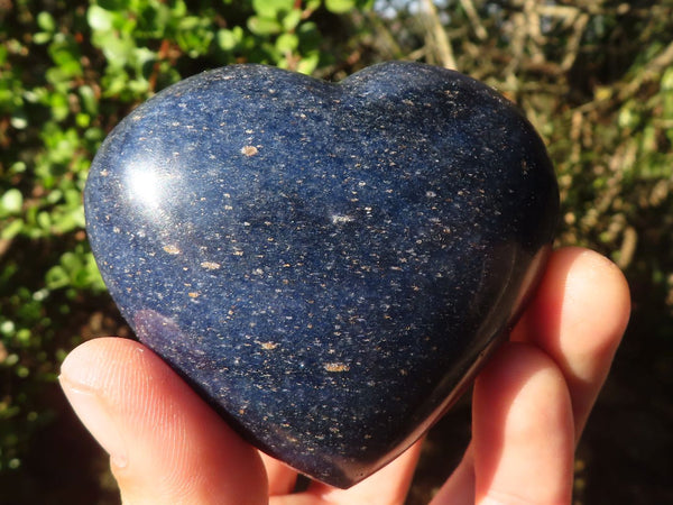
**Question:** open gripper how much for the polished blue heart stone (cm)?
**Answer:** Approx. 7.0 cm

